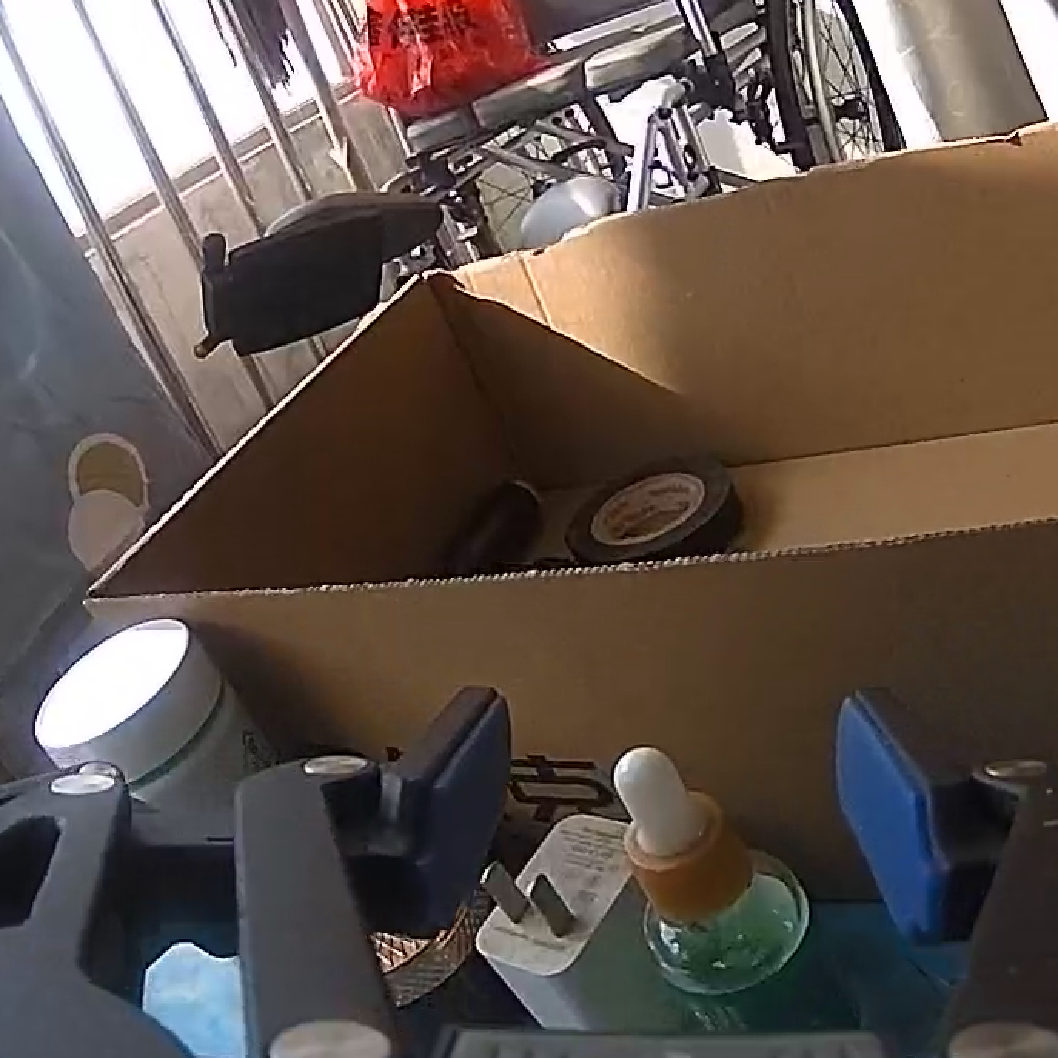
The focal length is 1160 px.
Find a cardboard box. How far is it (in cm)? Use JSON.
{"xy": [981, 388], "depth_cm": 42.3}
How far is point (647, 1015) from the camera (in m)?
0.245
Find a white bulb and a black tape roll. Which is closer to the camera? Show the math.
White bulb: at (666, 820), depth ≈ 19.8 cm
Black tape roll: at (673, 507), depth ≈ 44.5 cm
Depths: 19.8 < 44.5
Closer to the camera: white bulb
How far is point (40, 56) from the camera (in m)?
1.468
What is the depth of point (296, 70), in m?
1.949
